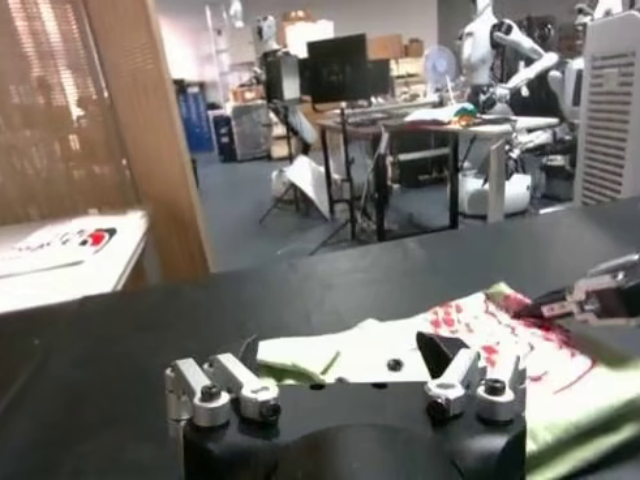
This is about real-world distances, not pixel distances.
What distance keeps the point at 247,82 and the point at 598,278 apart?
6926mm

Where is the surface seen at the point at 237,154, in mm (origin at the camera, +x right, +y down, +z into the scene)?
(-1218, -1263, 6361)

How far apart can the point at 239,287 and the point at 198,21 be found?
264.70 inches

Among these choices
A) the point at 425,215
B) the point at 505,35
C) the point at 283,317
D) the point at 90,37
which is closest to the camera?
the point at 283,317

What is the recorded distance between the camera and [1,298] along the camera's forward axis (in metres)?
0.672

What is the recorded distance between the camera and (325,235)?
3038 millimetres

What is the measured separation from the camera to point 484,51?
2715mm

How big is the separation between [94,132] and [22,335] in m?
0.848

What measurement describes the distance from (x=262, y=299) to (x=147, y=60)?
69.8cm

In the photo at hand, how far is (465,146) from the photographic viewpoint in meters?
3.540

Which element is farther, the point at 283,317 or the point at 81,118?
the point at 81,118

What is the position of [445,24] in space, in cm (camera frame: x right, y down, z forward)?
(193.5, -332.9, 657.1)

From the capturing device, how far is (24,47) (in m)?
1.115

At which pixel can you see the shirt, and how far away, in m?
[596,391], 0.290 m

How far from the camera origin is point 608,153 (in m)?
1.419

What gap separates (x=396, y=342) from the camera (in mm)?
380

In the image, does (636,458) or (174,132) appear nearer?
(636,458)

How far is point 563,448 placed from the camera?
0.897ft
